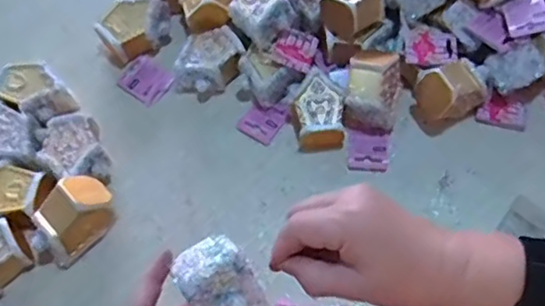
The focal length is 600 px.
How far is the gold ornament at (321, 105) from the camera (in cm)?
69.1
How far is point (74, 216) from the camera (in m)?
0.591
